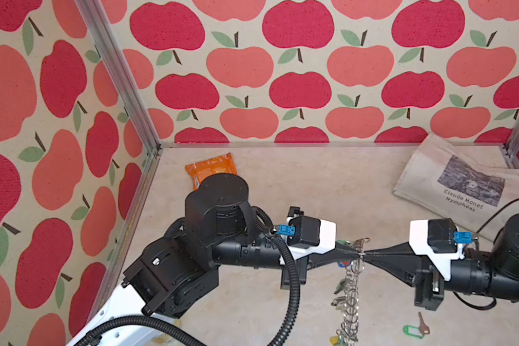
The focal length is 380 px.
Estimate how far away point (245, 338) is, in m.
0.853
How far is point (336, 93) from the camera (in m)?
1.140
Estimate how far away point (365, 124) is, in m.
1.225
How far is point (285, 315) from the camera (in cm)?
34.0
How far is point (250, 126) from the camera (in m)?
1.233
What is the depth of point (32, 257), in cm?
72.5
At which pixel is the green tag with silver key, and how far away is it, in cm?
(419, 331), 85.0 cm
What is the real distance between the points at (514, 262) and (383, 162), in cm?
80.3
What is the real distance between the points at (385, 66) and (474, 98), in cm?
30.7
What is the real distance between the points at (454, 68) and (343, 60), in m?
0.317
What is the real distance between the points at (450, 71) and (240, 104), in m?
0.633
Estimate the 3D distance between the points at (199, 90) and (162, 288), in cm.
83.3
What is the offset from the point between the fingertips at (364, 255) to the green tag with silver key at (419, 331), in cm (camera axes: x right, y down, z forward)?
17.1, 24.0, 33.6
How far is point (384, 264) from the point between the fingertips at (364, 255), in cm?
2.9
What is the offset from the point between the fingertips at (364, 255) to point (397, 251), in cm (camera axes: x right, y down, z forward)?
3.8, -1.0, -2.6
